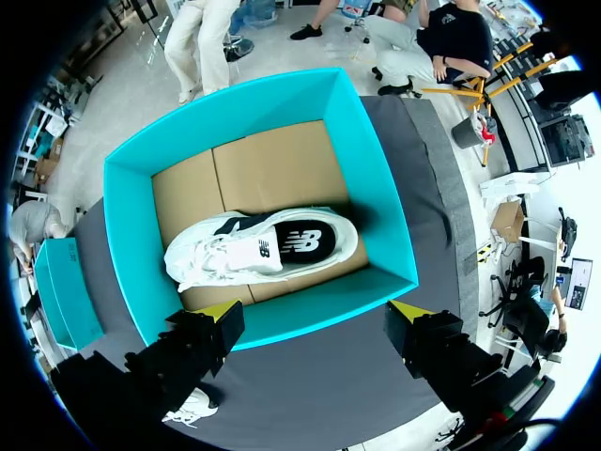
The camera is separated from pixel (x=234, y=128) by 263 mm.
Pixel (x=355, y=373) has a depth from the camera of 346 mm.
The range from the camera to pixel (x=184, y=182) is 290 mm.
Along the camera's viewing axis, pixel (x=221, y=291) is 302 mm out.
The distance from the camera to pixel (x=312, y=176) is 323 mm.
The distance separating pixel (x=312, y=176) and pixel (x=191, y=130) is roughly 211 mm.
